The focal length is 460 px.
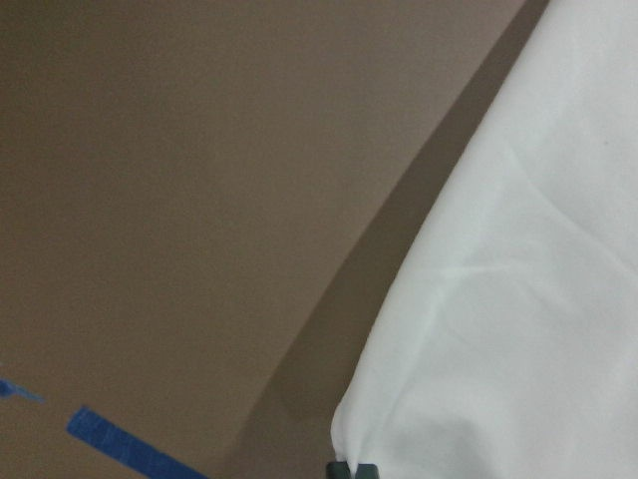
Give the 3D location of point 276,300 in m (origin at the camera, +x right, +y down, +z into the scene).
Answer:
(-0.016, 0.022, 0.171)

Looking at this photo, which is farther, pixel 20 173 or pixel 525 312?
pixel 525 312

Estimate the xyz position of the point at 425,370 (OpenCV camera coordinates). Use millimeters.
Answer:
(41, 50, 181)

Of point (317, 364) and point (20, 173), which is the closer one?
point (20, 173)

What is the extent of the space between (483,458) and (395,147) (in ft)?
0.426

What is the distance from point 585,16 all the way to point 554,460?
0.195 m

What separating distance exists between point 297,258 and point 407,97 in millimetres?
76

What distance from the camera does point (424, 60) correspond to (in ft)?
0.596

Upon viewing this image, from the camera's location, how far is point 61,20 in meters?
0.148

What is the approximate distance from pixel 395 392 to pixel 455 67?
129mm

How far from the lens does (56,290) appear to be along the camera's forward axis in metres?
0.151

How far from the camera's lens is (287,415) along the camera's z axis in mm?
174

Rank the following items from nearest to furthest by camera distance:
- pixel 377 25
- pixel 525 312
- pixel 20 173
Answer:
pixel 20 173
pixel 377 25
pixel 525 312

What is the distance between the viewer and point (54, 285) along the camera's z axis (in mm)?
151

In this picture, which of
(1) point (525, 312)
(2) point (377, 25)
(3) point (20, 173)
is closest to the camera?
(3) point (20, 173)

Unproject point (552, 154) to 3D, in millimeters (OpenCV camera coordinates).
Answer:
(99, -38, 197)

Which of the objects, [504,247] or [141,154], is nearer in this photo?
[141,154]

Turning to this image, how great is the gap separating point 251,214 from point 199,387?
0.064m

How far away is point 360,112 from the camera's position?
17.6 cm

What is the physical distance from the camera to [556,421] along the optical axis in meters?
0.204

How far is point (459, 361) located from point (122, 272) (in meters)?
0.132

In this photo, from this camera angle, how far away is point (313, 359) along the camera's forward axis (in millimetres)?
176

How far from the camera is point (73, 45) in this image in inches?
5.86
